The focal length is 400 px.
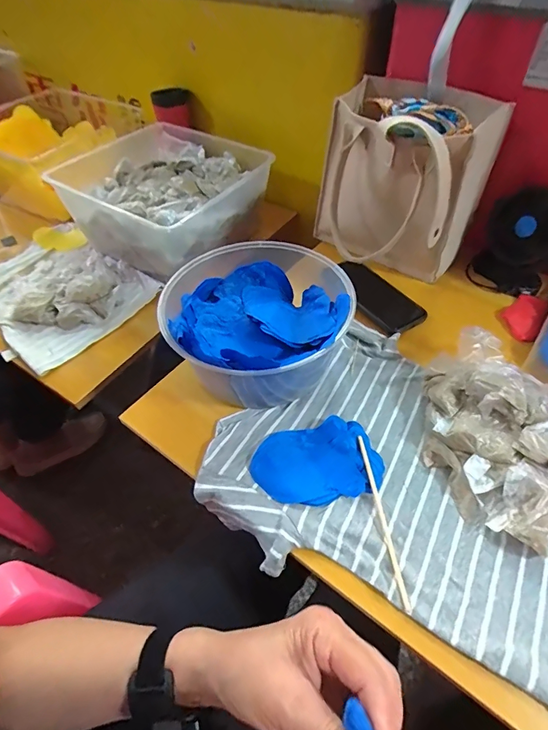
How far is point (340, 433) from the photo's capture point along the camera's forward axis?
0.45m

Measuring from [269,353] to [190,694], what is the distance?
33.1 centimetres

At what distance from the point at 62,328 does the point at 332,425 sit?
46.6 centimetres

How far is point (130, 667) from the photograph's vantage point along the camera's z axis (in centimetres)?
28.8

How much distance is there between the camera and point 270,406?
0.49m

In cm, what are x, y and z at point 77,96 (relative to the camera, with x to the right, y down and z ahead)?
(-51.1, -69.8, 104.7)

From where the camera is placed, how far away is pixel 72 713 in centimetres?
28.8

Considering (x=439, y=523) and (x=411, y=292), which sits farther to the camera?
(x=411, y=292)

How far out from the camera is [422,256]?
0.60m

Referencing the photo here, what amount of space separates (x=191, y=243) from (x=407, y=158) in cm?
33.8

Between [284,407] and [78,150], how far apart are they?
0.68m

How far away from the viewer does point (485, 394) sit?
43.0 centimetres

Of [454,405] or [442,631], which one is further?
[454,405]

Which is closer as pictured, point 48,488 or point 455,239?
point 455,239

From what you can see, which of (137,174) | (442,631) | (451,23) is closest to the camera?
(442,631)

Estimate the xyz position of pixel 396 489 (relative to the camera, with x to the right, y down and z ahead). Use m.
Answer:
(0.129, 0.132, 0.424)

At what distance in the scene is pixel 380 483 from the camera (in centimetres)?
42.7

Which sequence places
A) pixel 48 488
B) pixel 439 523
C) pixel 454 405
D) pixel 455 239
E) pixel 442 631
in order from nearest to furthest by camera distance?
pixel 442 631, pixel 439 523, pixel 454 405, pixel 455 239, pixel 48 488

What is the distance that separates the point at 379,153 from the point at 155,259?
39.0cm

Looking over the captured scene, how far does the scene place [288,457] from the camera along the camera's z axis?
44.4 centimetres

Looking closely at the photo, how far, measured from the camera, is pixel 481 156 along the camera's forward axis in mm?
524

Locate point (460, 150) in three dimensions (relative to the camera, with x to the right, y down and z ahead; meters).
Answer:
(0.225, -0.258, 0.484)

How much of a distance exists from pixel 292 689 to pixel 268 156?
2.536 feet
